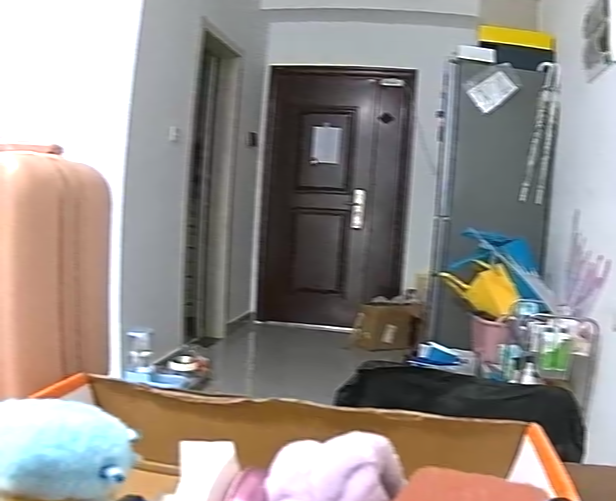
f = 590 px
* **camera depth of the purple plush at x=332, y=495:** 0.2 m
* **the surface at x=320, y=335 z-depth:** 4.5 m
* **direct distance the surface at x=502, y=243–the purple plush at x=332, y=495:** 2.4 m
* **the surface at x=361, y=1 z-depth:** 4.3 m
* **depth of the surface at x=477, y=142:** 2.8 m
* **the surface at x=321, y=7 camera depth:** 4.4 m
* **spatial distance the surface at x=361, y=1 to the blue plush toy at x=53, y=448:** 4.6 m
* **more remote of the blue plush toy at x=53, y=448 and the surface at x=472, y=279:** the surface at x=472, y=279
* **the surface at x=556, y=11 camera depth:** 2.7 m
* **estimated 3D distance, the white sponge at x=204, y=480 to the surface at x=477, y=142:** 2.8 m
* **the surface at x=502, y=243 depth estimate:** 2.5 m
